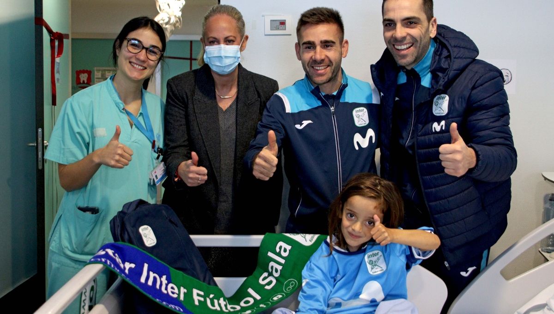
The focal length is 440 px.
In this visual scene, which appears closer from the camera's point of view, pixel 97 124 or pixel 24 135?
pixel 97 124

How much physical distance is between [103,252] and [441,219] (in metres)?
1.38

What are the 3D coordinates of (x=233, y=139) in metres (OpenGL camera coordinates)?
(-0.22, 0.09, -2.20)

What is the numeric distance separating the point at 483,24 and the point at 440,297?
1765mm

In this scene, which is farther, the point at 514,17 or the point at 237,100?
the point at 514,17

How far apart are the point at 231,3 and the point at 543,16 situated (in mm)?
1957

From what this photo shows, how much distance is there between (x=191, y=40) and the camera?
6543 mm

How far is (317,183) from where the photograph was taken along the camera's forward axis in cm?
203

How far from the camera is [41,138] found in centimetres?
316

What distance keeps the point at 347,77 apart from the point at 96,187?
132 centimetres

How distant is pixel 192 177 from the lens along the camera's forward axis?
6.33ft

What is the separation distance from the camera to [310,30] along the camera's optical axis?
207 cm

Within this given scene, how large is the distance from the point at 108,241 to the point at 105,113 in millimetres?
599

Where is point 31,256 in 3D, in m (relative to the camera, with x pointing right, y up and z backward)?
(-2.16, -0.87, -3.85)

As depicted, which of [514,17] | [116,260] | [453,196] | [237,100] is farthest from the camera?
[514,17]

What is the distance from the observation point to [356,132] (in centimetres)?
209

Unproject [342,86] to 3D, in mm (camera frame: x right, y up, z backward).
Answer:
(317, 344, -2123)

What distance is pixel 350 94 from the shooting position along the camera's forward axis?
2.16m

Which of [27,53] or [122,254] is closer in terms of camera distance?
[122,254]

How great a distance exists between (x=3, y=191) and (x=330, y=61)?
282cm

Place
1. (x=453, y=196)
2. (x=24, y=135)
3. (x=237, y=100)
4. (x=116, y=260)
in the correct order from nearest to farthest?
(x=116, y=260) < (x=453, y=196) < (x=237, y=100) < (x=24, y=135)

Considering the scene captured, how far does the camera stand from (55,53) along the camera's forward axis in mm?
3596

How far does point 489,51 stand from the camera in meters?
2.77
